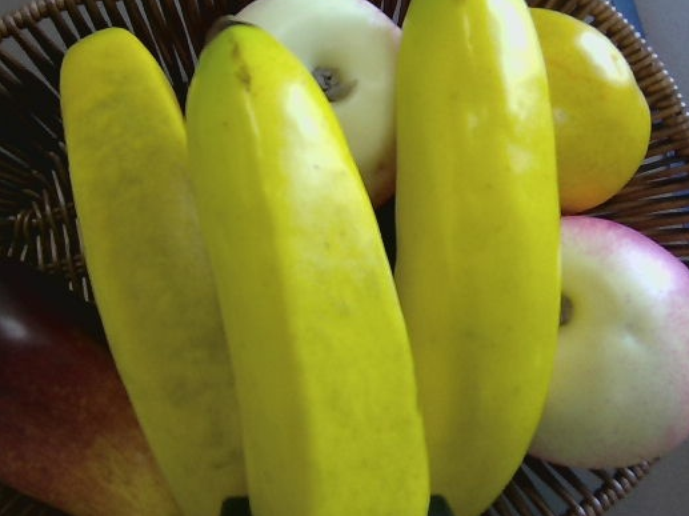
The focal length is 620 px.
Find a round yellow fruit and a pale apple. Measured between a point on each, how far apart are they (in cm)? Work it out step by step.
Round yellow fruit: pixel (603, 118), depth: about 18.9 cm
Pale apple: pixel (624, 404), depth: about 17.1 cm
Gap in the image plane: about 8.2 cm
Depth gap = 18.9 - 17.1 = 1.8 cm
Total distance = sqrt(gap in the image plane^2 + depth gap^2) = sqrt(8.2^2 + 1.8^2) = 8.4 cm
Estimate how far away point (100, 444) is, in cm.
18.9
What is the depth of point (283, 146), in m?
0.118
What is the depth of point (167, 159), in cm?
17.0
